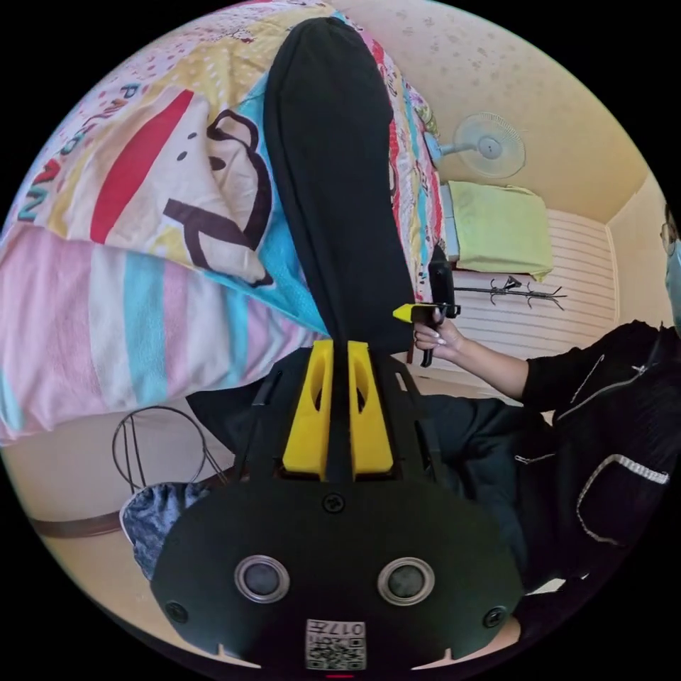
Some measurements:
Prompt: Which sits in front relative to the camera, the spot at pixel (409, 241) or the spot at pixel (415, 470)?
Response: The spot at pixel (415, 470).

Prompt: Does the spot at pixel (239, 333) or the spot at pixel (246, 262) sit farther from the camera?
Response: The spot at pixel (239, 333).

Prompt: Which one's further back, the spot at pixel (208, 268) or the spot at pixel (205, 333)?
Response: The spot at pixel (205, 333).

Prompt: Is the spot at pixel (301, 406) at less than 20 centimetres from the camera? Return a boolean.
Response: True

